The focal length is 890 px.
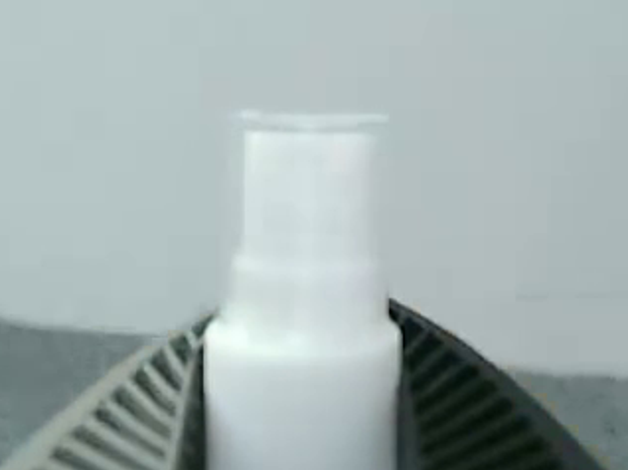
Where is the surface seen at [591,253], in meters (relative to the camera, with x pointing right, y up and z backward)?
(0.190, -0.013, -0.603)

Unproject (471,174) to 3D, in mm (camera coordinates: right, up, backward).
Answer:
(103, 40, -580)

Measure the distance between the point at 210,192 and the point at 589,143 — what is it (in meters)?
0.248

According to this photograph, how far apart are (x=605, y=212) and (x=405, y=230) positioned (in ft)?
0.438

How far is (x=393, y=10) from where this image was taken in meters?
0.521

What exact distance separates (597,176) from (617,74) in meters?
0.070

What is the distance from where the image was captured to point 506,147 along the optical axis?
22.36 inches

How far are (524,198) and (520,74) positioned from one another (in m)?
0.088

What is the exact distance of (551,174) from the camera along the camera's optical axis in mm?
577

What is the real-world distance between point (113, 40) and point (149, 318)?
205 millimetres

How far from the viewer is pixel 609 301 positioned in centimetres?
62.2

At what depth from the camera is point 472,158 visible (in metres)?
0.573

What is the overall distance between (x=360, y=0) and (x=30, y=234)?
0.866 feet

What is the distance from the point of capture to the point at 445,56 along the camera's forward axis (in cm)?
53.8

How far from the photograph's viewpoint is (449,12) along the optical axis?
1.714 feet

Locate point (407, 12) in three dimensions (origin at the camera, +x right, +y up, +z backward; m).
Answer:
(0.056, 0.133, -0.522)

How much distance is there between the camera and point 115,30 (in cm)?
52.3

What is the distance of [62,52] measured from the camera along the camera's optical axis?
1.735 ft
